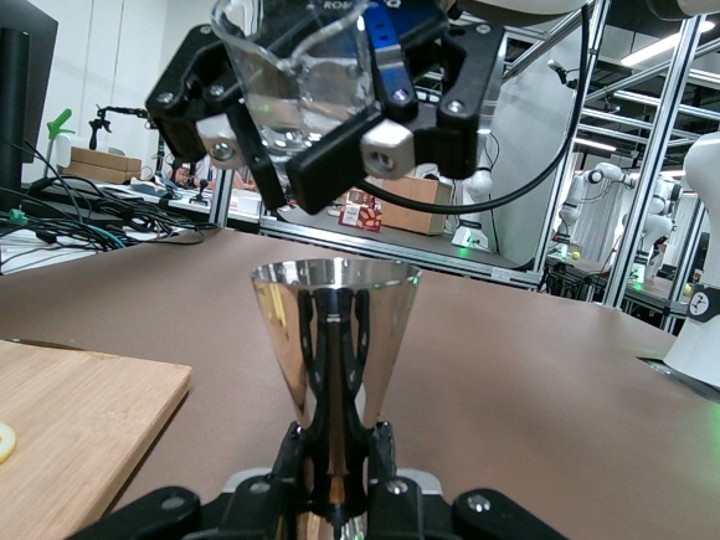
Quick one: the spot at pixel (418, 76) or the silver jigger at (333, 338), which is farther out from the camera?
spot at pixel (418, 76)
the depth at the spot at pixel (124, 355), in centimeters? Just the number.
42.5
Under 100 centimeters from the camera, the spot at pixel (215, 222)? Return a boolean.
false
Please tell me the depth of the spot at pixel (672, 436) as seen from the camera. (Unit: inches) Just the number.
19.6
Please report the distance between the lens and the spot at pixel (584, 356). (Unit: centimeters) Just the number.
76.3
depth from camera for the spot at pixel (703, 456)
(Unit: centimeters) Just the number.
46.2
